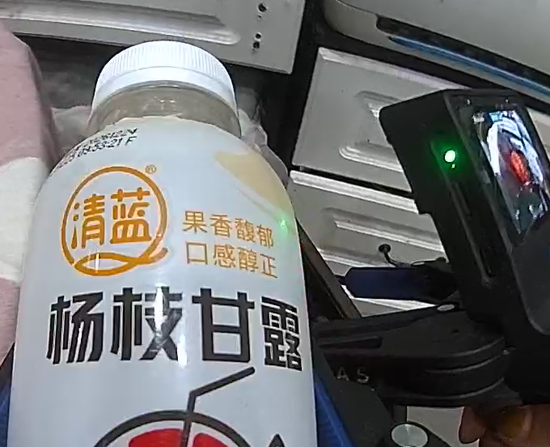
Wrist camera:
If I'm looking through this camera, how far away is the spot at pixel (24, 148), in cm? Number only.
18.5
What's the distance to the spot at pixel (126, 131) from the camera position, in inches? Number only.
3.7
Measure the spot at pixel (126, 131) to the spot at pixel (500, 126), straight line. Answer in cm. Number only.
13.8
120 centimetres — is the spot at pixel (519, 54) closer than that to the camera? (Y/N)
Y
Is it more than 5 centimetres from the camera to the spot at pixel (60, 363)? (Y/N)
Y
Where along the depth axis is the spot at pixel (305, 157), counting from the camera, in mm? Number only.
668
